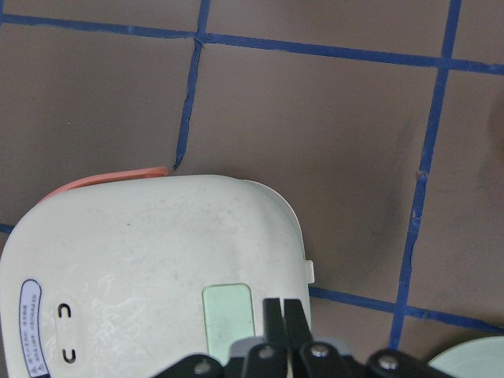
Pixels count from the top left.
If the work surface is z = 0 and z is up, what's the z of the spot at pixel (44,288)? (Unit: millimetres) 187 millimetres
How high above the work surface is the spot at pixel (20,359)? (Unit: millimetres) 187 millimetres
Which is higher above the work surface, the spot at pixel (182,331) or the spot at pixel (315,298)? the spot at pixel (182,331)
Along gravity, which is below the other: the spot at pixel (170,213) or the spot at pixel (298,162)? the spot at pixel (298,162)
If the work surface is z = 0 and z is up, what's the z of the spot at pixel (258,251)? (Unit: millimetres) 183 millimetres
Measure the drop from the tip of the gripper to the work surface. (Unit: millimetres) 211 millimetres
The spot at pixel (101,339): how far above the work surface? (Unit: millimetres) 188 millimetres
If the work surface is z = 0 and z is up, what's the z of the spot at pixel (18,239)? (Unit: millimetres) 183 millimetres
